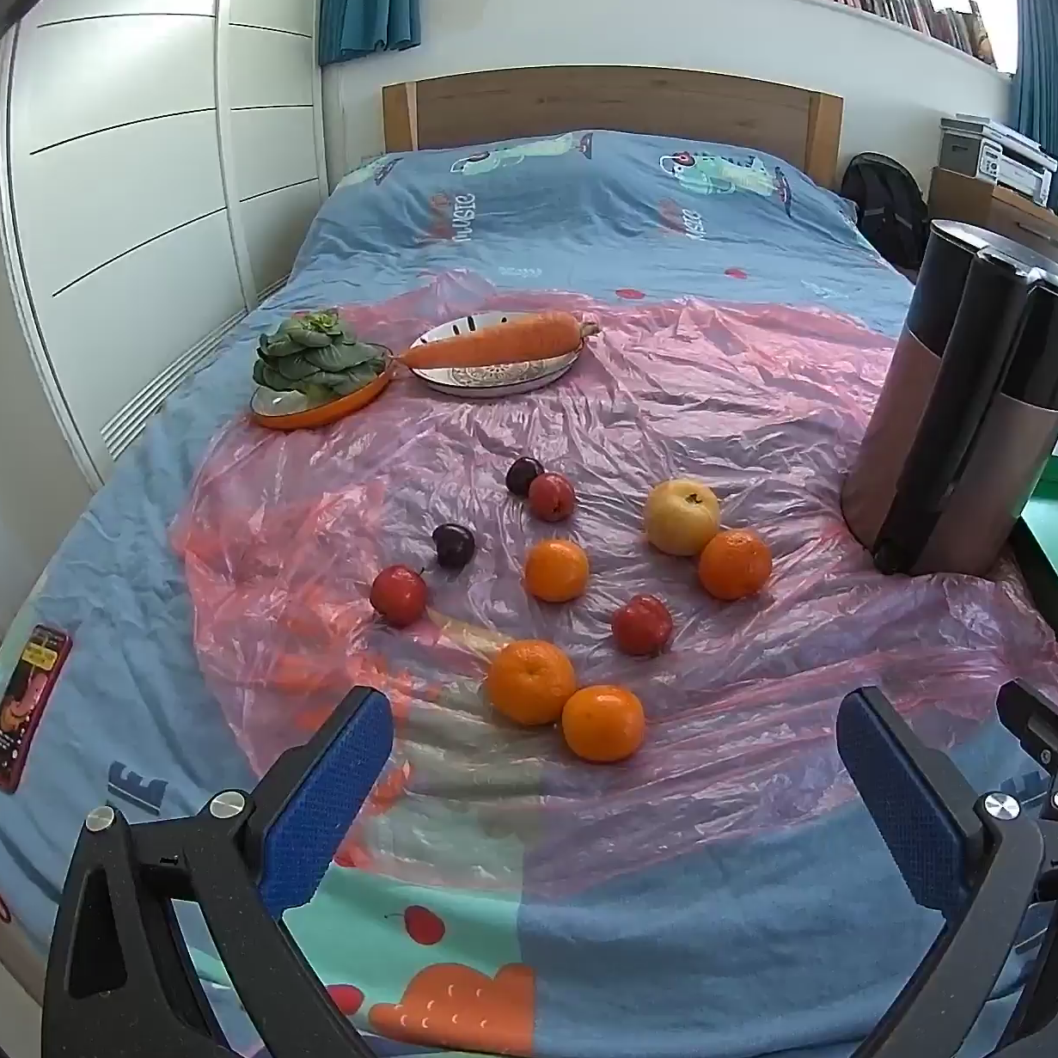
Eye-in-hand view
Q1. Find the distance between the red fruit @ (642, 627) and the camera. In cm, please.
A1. 28.8 centimetres.

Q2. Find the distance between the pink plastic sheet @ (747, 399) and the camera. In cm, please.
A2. 47.0 centimetres.

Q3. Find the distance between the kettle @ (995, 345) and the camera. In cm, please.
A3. 18.5 centimetres.

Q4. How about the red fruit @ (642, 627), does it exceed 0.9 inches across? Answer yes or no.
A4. Yes.

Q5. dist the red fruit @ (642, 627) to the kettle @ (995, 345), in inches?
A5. 9.3 inches.

